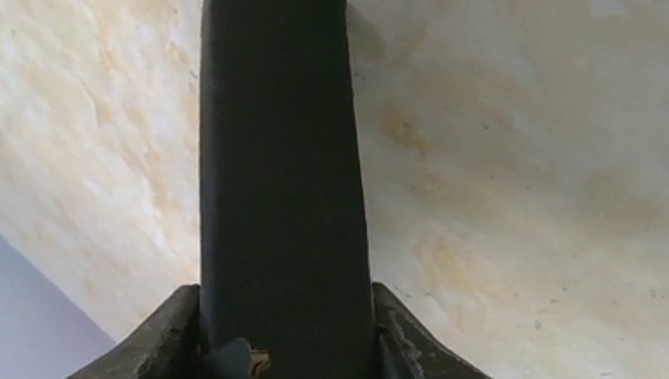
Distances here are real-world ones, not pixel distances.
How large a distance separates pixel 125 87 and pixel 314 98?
134 mm

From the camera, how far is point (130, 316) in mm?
548

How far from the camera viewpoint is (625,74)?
4.63 inches

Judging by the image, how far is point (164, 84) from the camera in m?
0.23

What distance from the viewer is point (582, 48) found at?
0.392 feet

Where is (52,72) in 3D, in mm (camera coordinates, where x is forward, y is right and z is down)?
(285, -111, -46)

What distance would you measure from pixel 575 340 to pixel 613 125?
72 millimetres

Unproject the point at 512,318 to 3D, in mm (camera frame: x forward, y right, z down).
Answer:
(193, 46, 33)

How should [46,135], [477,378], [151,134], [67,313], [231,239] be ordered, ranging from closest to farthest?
1. [477,378]
2. [231,239]
3. [151,134]
4. [46,135]
5. [67,313]

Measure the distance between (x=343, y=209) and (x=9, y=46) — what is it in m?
0.23

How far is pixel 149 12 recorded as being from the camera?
0.20m

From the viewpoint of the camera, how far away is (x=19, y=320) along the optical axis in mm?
716

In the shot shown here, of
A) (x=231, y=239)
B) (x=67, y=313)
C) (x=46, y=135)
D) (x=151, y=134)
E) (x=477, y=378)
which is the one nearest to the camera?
(x=477, y=378)

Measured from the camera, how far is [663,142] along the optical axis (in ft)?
0.40

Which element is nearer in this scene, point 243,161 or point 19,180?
point 243,161

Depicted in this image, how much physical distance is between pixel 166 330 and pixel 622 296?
9.8cm

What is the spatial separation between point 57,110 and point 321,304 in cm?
23.5

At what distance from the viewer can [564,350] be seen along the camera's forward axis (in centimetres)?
18.7

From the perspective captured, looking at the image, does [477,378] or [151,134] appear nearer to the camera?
[477,378]

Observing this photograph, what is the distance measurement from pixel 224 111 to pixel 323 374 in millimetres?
48

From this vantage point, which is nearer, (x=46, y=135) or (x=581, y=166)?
(x=581, y=166)

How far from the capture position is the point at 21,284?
0.73 meters

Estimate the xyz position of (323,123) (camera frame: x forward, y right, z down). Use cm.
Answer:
(13.4, -0.2, -1.2)
